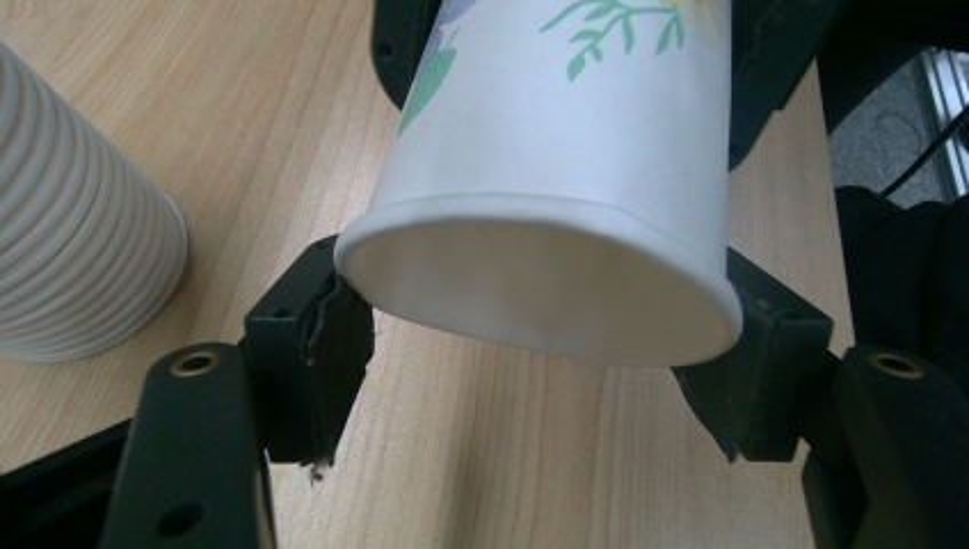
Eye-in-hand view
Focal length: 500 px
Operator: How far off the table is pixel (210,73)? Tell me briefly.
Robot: It's 0.000 metres up.
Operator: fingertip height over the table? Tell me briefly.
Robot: The drop is 0.064 metres.
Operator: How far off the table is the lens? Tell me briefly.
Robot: The camera is at 0.167 metres.
